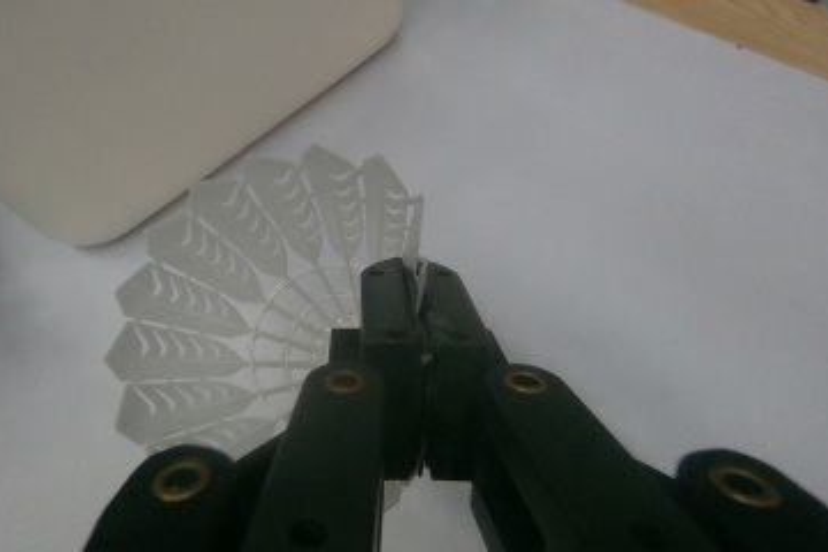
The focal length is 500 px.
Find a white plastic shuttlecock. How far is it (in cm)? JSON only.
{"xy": [240, 295], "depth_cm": 16.3}
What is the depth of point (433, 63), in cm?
30.0
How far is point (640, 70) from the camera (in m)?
0.281
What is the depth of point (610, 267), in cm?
22.3
